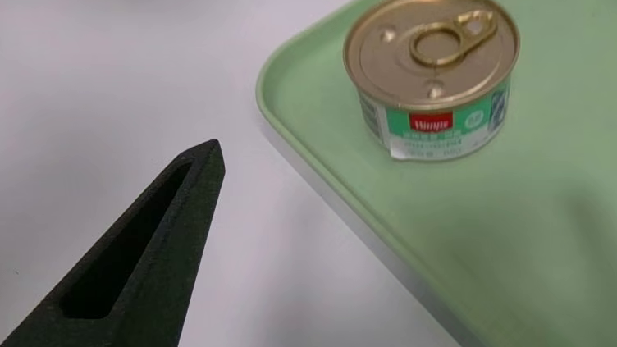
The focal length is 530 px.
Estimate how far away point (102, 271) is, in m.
0.081
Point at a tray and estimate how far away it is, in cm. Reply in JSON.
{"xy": [510, 222], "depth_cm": 19.2}
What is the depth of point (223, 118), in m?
0.248
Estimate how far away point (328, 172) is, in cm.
20.5
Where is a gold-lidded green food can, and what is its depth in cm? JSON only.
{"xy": [434, 42], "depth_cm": 20.4}
